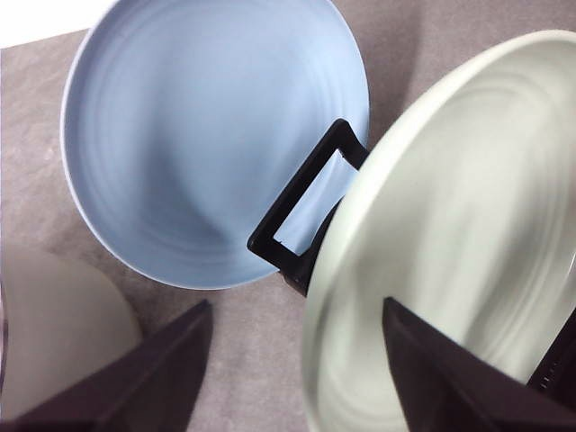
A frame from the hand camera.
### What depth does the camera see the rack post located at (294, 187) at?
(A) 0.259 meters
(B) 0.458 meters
(A) 0.259 meters

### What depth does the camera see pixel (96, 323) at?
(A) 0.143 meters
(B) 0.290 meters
(B) 0.290 meters

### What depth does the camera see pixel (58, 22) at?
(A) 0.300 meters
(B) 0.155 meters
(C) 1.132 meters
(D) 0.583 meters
(D) 0.583 meters

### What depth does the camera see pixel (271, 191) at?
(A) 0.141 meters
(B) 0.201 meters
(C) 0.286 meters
(C) 0.286 meters

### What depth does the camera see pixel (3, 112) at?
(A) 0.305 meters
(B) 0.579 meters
(B) 0.579 meters

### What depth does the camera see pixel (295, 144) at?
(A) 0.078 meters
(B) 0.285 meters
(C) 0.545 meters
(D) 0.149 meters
(B) 0.285 meters

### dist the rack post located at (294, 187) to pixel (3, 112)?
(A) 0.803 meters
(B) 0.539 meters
(B) 0.539 meters

